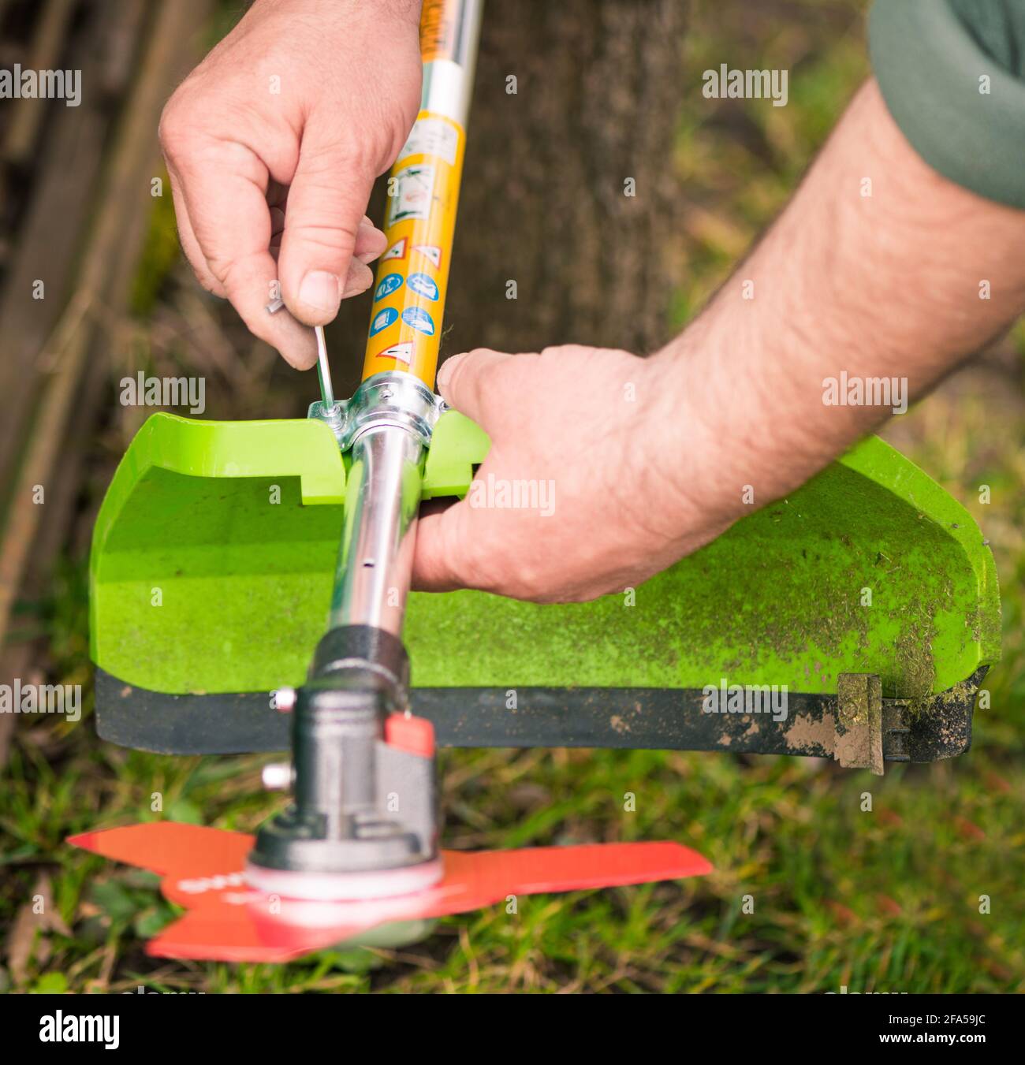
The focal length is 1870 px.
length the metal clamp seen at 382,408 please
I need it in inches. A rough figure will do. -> Somewhere around 2 in.
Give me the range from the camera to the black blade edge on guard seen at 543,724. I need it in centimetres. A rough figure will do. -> It's roughly 91 cm from the lens.
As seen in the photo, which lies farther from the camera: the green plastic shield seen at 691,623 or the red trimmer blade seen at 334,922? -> The green plastic shield is further away.
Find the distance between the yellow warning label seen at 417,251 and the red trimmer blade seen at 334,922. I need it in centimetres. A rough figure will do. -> They're about 34 cm apart.
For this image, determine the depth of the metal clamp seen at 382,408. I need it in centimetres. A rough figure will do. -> Roughly 80 cm from the viewpoint.
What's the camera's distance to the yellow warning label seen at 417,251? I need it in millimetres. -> Roughly 854 mm.
